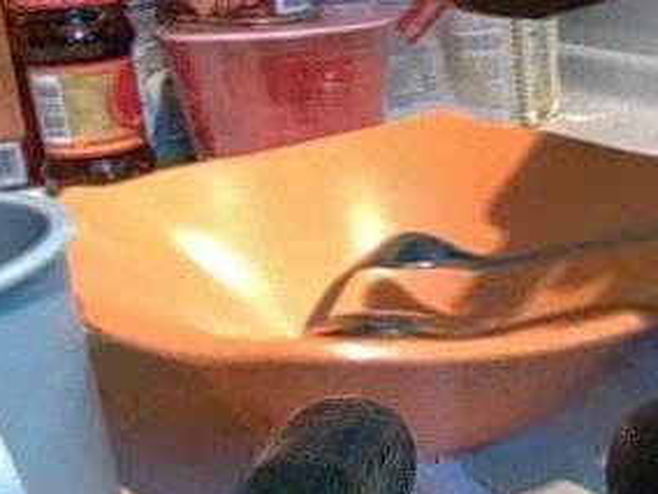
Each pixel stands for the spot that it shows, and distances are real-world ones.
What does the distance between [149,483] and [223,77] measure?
288 millimetres

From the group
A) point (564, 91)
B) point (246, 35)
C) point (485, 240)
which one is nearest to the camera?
point (485, 240)

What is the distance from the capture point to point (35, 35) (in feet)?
1.686

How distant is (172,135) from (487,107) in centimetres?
19.2

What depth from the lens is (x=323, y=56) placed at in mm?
492

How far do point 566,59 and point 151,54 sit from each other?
28.8 centimetres

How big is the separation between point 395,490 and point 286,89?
16.37 inches

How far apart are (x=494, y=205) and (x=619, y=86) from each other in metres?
0.345

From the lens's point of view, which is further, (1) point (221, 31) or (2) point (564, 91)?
(2) point (564, 91)

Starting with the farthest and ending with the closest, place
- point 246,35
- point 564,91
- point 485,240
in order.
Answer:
point 564,91
point 246,35
point 485,240

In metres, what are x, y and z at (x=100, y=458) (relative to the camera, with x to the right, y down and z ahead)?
(-0.049, 0.046, 0.209)

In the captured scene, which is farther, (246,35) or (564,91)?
(564,91)

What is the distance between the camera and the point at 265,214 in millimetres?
319

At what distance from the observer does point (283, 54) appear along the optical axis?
1.596ft

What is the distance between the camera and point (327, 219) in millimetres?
325

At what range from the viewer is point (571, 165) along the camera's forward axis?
0.323 metres

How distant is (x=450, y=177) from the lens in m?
0.337

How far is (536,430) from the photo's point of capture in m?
0.256

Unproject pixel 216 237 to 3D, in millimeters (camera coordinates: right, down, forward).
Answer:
(-35, -2, 307)

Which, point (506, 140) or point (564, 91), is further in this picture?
point (564, 91)

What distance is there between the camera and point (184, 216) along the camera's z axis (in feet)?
1.003

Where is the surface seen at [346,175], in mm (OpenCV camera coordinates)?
(7, -24, 334)

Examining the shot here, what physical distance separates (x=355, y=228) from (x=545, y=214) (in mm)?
65
